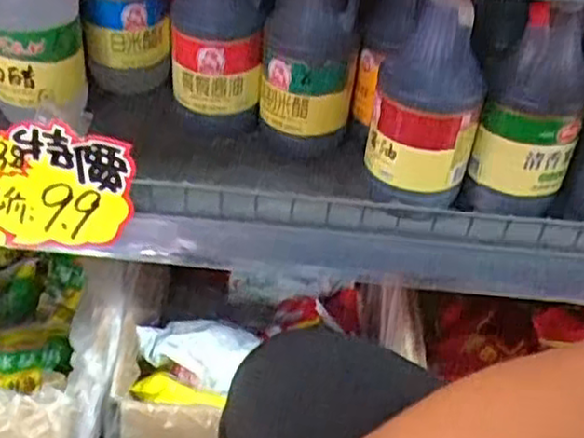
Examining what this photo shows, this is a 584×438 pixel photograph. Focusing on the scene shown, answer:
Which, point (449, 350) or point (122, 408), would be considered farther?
point (449, 350)

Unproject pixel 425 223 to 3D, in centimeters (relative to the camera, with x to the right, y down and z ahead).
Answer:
(11.2, 0.3, 61.1)

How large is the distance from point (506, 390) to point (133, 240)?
36.4cm

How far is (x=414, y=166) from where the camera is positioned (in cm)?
59.9

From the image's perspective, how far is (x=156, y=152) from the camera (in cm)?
71.5

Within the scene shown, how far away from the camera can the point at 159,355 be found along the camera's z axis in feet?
2.20

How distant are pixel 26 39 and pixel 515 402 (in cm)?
49.7

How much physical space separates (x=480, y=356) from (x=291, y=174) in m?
0.31

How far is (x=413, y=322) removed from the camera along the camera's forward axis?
682mm

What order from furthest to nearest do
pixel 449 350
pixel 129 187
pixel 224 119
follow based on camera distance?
pixel 449 350 → pixel 224 119 → pixel 129 187

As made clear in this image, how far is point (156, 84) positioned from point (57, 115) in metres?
0.17

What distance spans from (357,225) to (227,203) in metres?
0.11

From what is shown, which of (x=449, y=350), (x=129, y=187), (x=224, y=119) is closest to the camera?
(x=129, y=187)

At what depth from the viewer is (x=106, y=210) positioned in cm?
59.3

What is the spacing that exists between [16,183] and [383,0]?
0.32 m

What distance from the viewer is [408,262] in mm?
618

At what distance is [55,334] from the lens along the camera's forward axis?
0.80m

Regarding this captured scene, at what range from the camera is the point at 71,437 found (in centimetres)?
58.4

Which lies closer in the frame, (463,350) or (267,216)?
(267,216)

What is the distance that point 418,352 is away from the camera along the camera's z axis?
2.234 feet

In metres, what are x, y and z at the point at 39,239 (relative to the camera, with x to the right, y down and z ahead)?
(-0.214, 0.018, 0.608)

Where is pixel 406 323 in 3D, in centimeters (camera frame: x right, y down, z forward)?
(10.7, 9.8, 68.3)

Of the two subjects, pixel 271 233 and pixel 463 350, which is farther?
pixel 463 350
